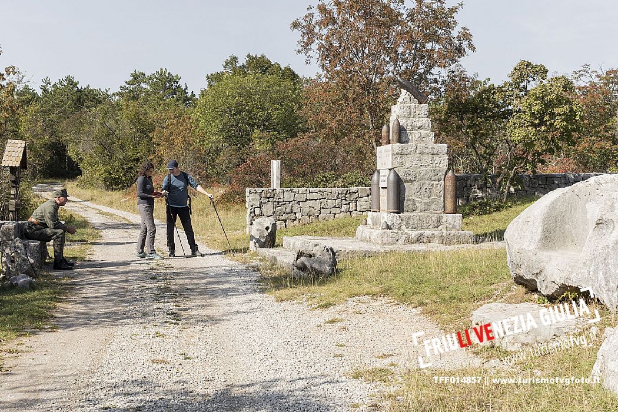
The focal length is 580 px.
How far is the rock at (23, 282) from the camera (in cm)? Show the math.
Edges: (8, 280), (34, 280)
True size ≈ 36.1 cm
Size in pixels = 34 - 8 = 26 px
Distance = focal length × true size / size in pixels = 580 × 36.1 / 26 = 805.3 cm
